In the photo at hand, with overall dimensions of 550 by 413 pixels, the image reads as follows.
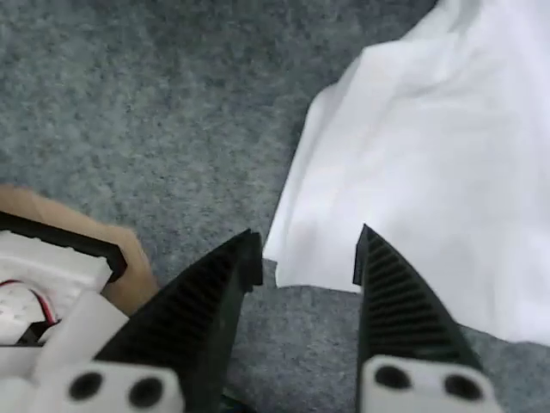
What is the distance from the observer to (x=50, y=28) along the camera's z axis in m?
0.142

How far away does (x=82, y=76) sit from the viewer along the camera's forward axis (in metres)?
0.150

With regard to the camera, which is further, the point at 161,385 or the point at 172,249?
the point at 172,249

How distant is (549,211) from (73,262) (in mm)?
211

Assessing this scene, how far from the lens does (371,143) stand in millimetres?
157

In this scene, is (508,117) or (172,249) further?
(172,249)

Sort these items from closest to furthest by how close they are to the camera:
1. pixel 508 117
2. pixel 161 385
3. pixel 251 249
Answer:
pixel 161 385 → pixel 251 249 → pixel 508 117

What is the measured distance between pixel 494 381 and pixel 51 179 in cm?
25.2

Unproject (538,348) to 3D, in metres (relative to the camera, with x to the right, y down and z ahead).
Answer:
(0.141, 0.078, 0.205)

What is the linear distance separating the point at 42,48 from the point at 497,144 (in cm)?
17.8

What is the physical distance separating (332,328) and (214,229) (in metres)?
0.084

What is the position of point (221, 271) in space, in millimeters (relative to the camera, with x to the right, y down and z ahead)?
(-15, 21, 115)

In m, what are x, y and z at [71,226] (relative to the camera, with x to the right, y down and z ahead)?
(-0.094, 0.012, 0.185)

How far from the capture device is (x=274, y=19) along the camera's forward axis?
0.137 meters

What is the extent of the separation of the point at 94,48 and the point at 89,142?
0.124ft

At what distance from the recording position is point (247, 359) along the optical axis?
0.722 ft

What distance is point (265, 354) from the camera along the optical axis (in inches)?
8.56

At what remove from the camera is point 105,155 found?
16.5 centimetres

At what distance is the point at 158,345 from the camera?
0.284 ft

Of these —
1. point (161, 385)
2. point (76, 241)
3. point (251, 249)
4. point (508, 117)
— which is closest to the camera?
point (161, 385)

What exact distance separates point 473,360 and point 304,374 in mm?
163

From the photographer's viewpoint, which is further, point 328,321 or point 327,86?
point 328,321

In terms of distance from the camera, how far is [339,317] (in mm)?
202
